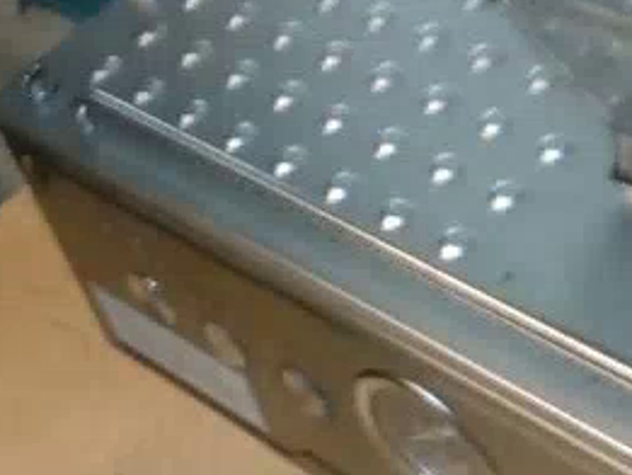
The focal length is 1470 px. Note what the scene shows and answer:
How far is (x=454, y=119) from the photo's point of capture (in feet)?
1.174

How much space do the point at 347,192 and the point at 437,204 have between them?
0.022m

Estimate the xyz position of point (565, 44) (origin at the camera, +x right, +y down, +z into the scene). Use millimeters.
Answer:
(49, -38, 297)

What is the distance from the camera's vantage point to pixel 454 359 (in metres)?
0.306

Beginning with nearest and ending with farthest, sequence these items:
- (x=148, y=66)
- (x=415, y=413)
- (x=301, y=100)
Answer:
(x=415, y=413) < (x=301, y=100) < (x=148, y=66)

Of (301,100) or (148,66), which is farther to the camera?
(148,66)

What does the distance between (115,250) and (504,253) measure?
128 millimetres

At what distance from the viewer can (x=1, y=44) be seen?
7.884 feet

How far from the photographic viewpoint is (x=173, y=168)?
37.0 centimetres

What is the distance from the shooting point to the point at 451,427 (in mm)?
326

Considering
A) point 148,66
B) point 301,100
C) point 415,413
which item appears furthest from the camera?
point 148,66

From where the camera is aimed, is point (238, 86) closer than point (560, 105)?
No

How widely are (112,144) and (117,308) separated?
0.237 feet

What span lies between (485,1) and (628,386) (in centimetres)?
13.6

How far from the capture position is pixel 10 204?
0.899 meters

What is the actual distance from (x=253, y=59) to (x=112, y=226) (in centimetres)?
5.7

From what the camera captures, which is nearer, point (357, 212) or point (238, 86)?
point (357, 212)

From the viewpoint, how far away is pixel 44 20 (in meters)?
2.428

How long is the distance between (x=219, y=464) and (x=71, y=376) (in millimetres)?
112

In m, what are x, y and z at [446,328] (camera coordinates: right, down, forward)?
(0.028, 0.019, 0.311)

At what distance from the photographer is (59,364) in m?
0.795

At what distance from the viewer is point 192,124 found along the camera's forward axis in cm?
38.0

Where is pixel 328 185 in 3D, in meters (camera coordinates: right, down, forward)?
(0.003, -0.012, 0.350)
